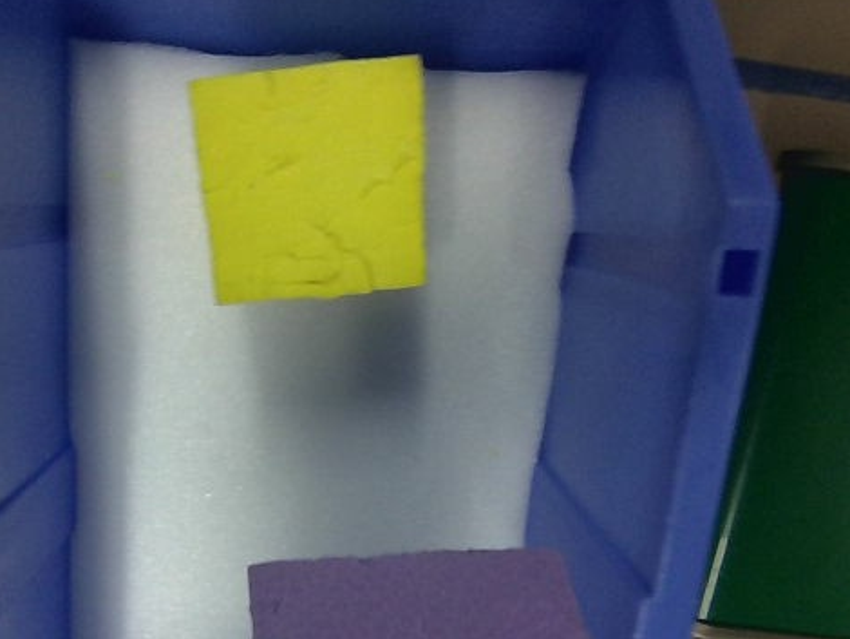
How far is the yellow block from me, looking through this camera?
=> Approx. 23.1 cm.
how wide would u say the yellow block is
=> Approx. 6.1 cm.
